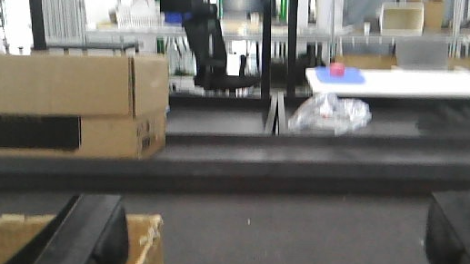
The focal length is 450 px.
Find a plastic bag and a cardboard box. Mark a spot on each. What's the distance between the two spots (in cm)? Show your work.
Plastic bag: at (325, 112), depth ≈ 163.4 cm
Cardboard box: at (52, 84), depth ≈ 91.2 cm
Difference across the image ≈ 64.0 cm
Depth difference = 163.4 - 91.2 = 72.2 cm
Distance = sqrt(difference across the image^2 + depth difference^2) = sqrt(64.0^2 + 72.2^2) = 96.5 cm
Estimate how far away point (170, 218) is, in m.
0.846
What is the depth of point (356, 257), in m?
0.733
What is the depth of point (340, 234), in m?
0.797
